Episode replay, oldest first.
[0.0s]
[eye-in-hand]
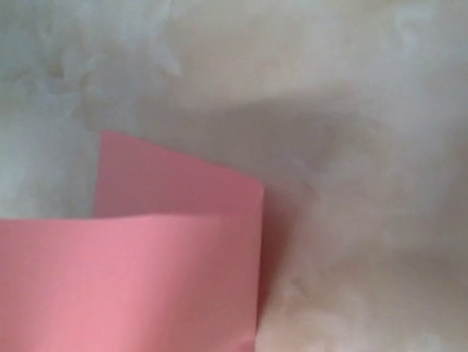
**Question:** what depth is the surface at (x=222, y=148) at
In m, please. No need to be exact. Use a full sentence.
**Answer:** The distance from the camera to the surface at (x=222, y=148) comes out to 0.15 meters.

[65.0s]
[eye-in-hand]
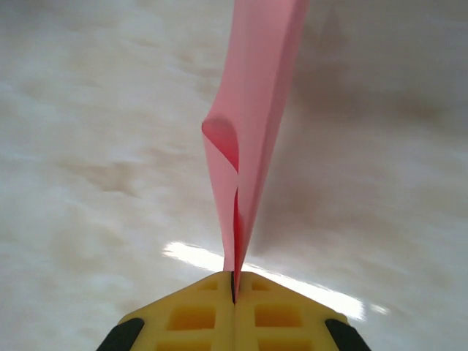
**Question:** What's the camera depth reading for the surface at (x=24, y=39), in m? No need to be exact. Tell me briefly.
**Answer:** The camera depth at the surface at (x=24, y=39) is 0.24 meters.

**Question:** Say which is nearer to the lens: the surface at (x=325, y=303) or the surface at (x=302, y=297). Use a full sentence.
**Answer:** Between the surface at (x=325, y=303) and the surface at (x=302, y=297), the one closer to the camera is the surface at (x=302, y=297).

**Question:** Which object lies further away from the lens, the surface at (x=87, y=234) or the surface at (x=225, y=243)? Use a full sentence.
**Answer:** When the surface at (x=87, y=234) and the surface at (x=225, y=243) are compared by camera distance, the farther is the surface at (x=87, y=234).

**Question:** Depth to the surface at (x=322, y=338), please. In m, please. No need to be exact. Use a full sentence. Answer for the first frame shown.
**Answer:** In camera coordinates, the surface at (x=322, y=338) has a depth of 0.13 meters.

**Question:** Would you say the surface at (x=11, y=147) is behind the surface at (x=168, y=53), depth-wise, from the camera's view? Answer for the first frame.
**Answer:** Yes

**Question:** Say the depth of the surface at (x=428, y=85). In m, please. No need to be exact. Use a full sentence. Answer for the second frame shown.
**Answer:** The estimated depth of the surface at (x=428, y=85) from the camera is 0.15 meters.

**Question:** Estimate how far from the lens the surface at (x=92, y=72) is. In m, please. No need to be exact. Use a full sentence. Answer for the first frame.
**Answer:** From the lens, the surface at (x=92, y=72) is about 0.20 meters away.

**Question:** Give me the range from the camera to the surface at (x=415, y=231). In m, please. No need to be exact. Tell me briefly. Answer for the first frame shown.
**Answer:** The depth of the surface at (x=415, y=231) is 0.11 meters.

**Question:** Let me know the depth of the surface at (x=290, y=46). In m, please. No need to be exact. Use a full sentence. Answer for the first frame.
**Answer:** The distance from the camera to the surface at (x=290, y=46) is 0.14 meters.

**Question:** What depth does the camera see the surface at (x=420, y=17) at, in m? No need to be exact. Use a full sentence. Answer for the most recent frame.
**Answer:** The surface at (x=420, y=17) appears at a camera distance of 0.15 meters.

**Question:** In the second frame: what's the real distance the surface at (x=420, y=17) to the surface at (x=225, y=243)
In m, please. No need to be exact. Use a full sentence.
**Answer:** Measured point to point, the surface at (x=420, y=17) and the surface at (x=225, y=243) are 0.18 meters apart.

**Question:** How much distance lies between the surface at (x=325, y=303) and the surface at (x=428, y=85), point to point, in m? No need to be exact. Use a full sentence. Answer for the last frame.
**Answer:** The direct distance between the surface at (x=325, y=303) and the surface at (x=428, y=85) works out to 0.14 meters.

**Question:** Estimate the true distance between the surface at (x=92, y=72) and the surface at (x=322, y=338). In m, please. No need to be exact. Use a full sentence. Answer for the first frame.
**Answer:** The surface at (x=322, y=338) lies at a distance from the surface at (x=92, y=72) of about 0.13 meters.

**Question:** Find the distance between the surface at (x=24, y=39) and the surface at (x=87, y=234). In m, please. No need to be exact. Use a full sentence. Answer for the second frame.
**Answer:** The estimated distance from the surface at (x=87, y=234) to the surface at (x=24, y=39) is 0.17 meters.

